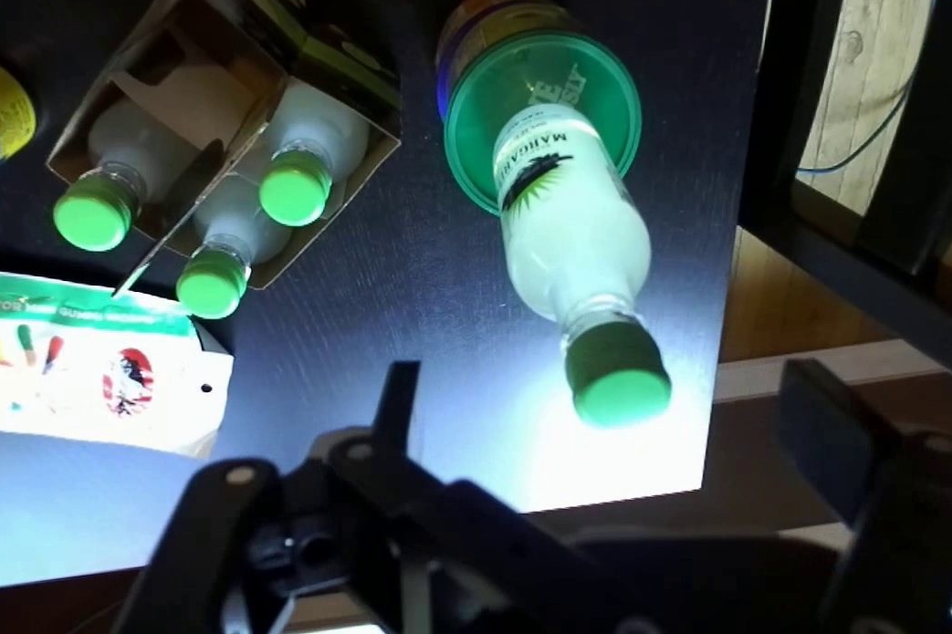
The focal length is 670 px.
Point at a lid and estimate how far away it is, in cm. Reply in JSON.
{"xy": [617, 377], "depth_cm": 17.1}
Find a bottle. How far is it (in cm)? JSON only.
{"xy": [139, 153], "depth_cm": 29.2}
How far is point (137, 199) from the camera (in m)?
0.276
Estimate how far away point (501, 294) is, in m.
0.495
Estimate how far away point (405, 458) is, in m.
0.118
